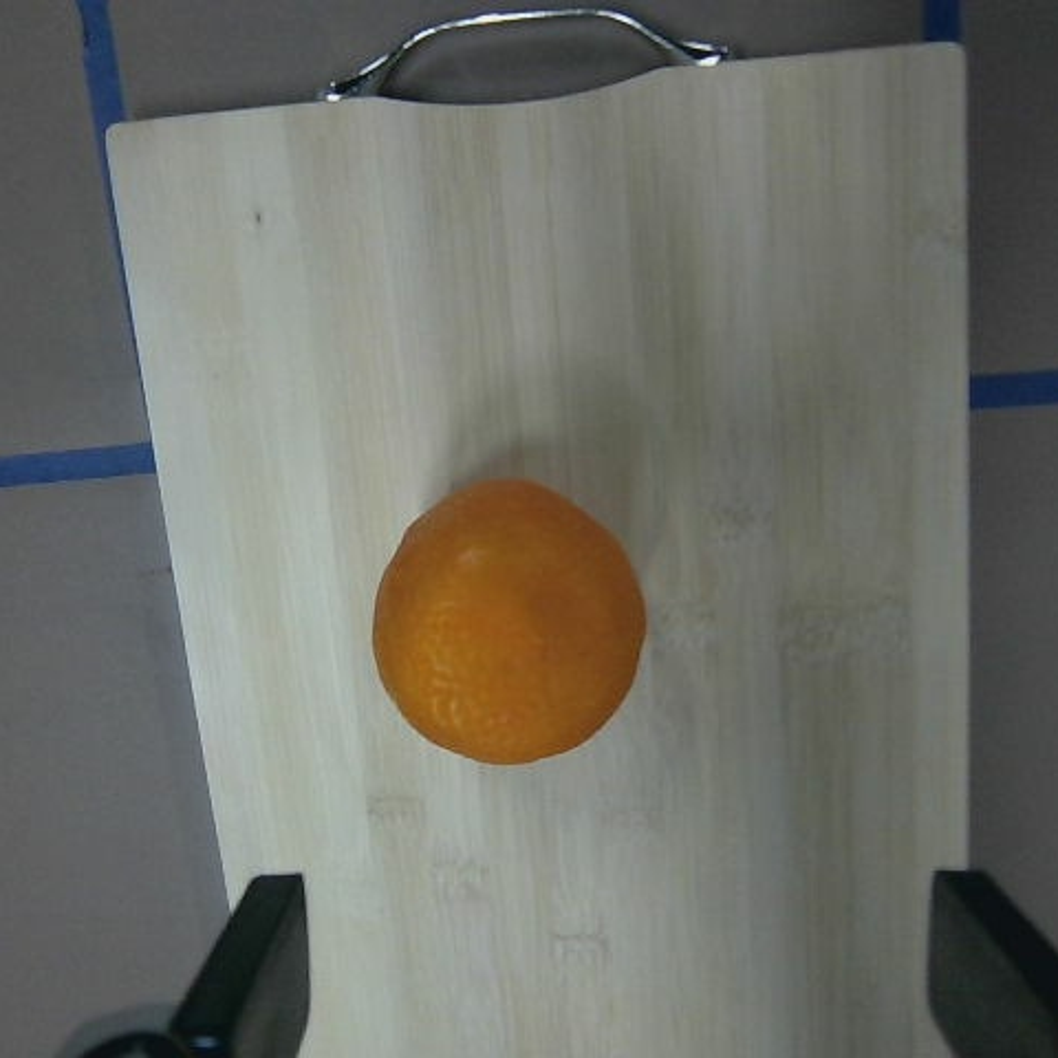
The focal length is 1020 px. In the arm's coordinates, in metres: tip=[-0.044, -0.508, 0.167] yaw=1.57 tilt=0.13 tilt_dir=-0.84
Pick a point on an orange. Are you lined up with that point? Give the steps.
Orange: at (508, 616)
Where the gripper would land: (619, 690)
Offset right in the image ~ -0.026 m
Offset up in the image ~ 0.021 m
Image right, in the arm's axes = (cos(yaw), sin(yaw)) = (cos(1.57), sin(1.57)) = (0.001, 1.000)
Image up, in the arm's axes = (-sin(yaw), cos(yaw)) = (-1.000, 0.001)
Move = offset right * image right + offset up * image up = -0.026 * (0.001, 1.000) + 0.021 * (-1.000, 0.001) = (-0.021, -0.026) m
Target = tip + move = (-0.044, -0.508) + (-0.021, -0.026) = (-0.065, -0.534) m
Distance to move = sqrt((-0.021)**2 + (-0.026)**2) = 0.033 m
Lined up (within 0.02 m)? 0.033 >= 0.02, so no
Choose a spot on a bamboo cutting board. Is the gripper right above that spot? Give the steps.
Bamboo cutting board: at (664, 296)
Where the gripper would land: (619, 690)
Offset right in the image ~ 0.012 m
Offset up in the image ~ 0.096 m
Image right, in the arm's axes = (cos(yaw), sin(yaw)) = (cos(1.57), sin(1.57)) = (0.001, 1.000)
Image up, in the arm's axes = (-sin(yaw), cos(yaw)) = (-1.000, 0.001)
Move = offset right * image right + offset up * image up = 0.012 * (0.001, 1.000) + 0.096 * (-1.000, 0.001) = (-0.096, 0.012) m
Target = tip + move = (-0.044, -0.508) + (-0.096, 0.012) = (-0.140, -0.496) m
Distance to move = sqrt((-0.096)**2 + 0.012**2) = 0.097 m
Lined up (within 0.02 m)? 0.097 >= 0.02, so no
